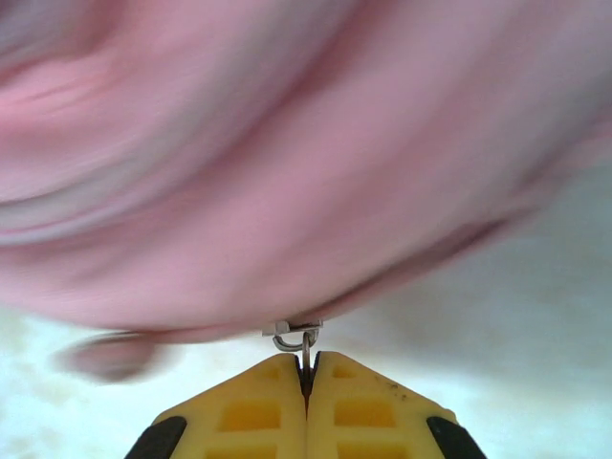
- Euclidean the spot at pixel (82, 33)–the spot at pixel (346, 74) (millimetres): 125
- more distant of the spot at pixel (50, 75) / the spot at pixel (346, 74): spot at pixel (50, 75)
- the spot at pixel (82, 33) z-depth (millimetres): 172
